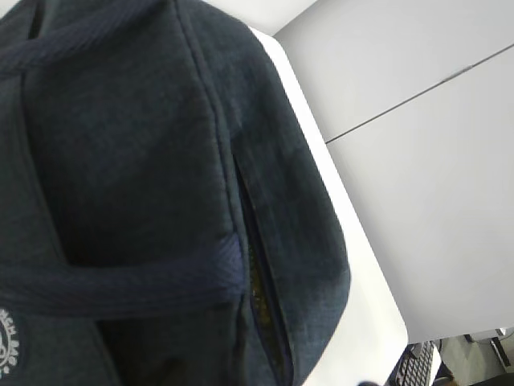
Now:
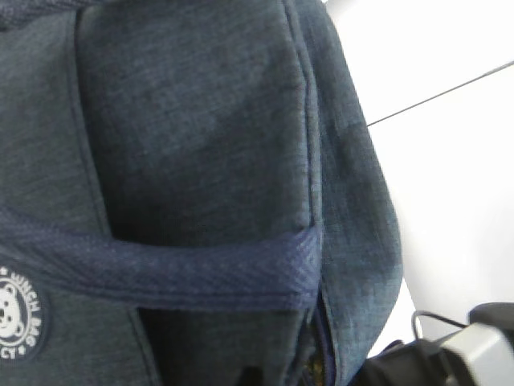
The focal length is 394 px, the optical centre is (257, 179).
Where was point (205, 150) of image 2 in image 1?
[142, 179]
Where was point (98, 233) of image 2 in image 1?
[55, 259]
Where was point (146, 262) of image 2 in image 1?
[97, 281]
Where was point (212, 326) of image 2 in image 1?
[161, 332]
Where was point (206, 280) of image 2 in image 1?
[148, 292]
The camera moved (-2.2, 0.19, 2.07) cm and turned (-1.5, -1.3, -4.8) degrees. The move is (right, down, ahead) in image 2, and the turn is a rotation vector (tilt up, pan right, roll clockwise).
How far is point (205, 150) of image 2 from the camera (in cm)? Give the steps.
Match in image 1: (142, 179)
Lens distortion: small
Corrected for the turn = (142, 179) rotated by (1.5, 1.3, 4.8) degrees = (152, 160)
Parallax in x = 152 - 205 = -53 px
Pixels from centre = 152 - 257 = -105 px
Depth = (focal length * move right - pixels from centre * move ahead) / parallax = (394 * (-2.2) - (-105) * 2.07) / (-53) = (-866.8 - (-217.35)) / (-53) = -649.45 / (-53) = 12.3 cm
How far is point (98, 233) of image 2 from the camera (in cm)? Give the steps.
Match in image 1: (55, 259)
Lens distortion: small
Corrected for the turn = (55, 259) rotated by (1.5, 1.3, 4.8) degrees = (62, 231)
Parallax in x = 62 - 98 = -36 px
Pixels from centre = 62 - 257 = -195 px
Depth = (focal length * move right - pixels from centre * move ahead) / parallax = (394 * (-2.2) - (-195) * 2.07) / (-36) = (-866.8 - (-403.65)) / (-36) = -463.15 / (-36) = 12.9 cm
